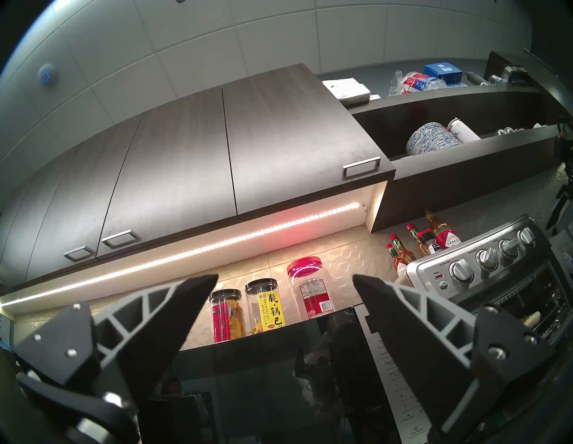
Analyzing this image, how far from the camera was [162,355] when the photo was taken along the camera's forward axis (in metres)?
0.070

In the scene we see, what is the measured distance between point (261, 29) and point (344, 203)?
1548 mm

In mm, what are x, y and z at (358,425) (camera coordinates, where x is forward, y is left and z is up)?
(263, -107, -299)

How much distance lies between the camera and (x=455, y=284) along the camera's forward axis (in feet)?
1.166

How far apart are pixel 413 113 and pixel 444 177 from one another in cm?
38.8

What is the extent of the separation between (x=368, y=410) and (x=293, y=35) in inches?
81.32

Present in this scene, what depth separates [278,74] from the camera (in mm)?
1019

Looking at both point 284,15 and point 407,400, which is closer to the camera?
point 407,400

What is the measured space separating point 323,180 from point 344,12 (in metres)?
1.708

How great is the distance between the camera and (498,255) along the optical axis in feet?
1.198

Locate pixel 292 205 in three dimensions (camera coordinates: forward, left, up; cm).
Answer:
(59.7, -2.2, 4.2)

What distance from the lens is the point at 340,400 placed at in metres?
0.288

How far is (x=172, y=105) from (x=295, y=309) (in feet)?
3.698

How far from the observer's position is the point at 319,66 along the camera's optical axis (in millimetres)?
1705

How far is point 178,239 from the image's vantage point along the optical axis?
1.966 feet

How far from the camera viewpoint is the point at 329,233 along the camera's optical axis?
85.5 cm

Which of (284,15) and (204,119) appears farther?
(284,15)

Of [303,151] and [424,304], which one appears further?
[303,151]

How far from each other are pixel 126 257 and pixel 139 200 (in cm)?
18.8

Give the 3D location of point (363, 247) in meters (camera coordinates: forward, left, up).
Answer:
(0.827, -0.305, -0.102)

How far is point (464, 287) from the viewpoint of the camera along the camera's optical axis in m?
0.350

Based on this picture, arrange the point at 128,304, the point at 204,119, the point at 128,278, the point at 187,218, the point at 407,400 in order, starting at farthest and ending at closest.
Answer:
the point at 204,119 → the point at 128,278 → the point at 187,218 → the point at 407,400 → the point at 128,304

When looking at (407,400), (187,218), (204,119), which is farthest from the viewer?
(204,119)
